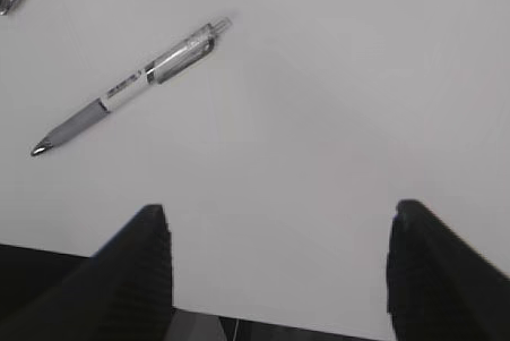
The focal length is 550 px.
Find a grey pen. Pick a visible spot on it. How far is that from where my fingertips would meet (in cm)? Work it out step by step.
Where the fingertips would meet: pixel (276, 218), depth ≈ 12.1 cm
Grey pen: pixel (197, 47), depth ≈ 34.7 cm
Forward = object depth − fingertip depth = 34.7 − 12.1 = 22.6 cm
Right of the fingertips ≈ -5.1 cm
Down from the fingertips ≈ -6.0 cm
Straight-line distance = √(forward² + right² + down²) = √(22.6² + (-5.1)² + (-6.0)²) = 23.9 cm
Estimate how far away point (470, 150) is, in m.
0.36
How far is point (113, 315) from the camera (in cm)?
8.3
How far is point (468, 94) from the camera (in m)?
0.36
